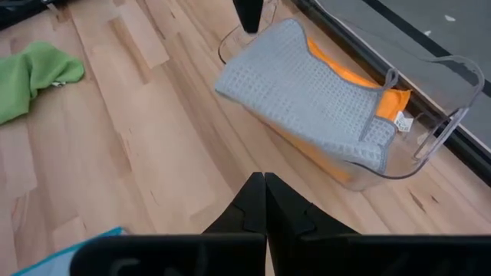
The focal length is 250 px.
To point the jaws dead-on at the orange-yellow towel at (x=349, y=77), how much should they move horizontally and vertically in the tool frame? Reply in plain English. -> To line the gripper up with the orange-yellow towel at (x=349, y=77), it should move 15 cm to the right and 1 cm up.
